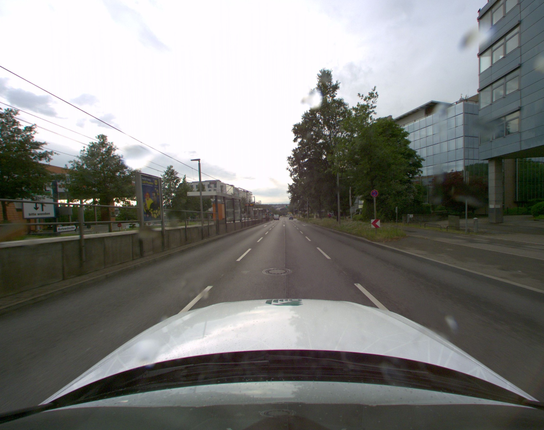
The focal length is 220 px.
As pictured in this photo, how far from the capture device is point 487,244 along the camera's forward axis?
9845 mm

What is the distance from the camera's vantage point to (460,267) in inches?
235

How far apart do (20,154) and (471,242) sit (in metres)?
36.0

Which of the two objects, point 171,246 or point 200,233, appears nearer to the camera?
point 171,246

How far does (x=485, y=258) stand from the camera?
7.03 m

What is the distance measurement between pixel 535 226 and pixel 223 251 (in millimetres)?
23792

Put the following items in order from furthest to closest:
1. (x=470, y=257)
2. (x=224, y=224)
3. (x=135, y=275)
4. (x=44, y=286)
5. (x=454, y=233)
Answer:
(x=224, y=224) → (x=454, y=233) → (x=470, y=257) → (x=135, y=275) → (x=44, y=286)

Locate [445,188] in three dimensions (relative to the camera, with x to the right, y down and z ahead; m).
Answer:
(24.46, -3.65, 30.20)

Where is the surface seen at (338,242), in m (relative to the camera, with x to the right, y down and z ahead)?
(3.80, 1.54, 12.40)

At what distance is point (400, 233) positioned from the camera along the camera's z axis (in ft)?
45.7

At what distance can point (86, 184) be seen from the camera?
29.7 meters

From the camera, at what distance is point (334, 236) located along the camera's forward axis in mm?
15813

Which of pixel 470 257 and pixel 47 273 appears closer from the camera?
pixel 47 273

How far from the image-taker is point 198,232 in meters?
13.9

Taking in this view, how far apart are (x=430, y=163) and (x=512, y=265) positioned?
41.8m

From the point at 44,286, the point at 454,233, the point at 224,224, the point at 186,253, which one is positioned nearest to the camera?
the point at 44,286

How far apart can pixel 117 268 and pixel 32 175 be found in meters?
23.4

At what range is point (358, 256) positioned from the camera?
8.25 m

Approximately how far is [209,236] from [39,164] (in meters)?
21.0

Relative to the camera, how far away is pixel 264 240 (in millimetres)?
14768

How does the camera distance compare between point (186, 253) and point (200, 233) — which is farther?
point (200, 233)

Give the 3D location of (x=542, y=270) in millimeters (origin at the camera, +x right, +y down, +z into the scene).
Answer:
(6879, 1403, 5350)

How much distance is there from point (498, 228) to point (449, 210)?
11483 mm
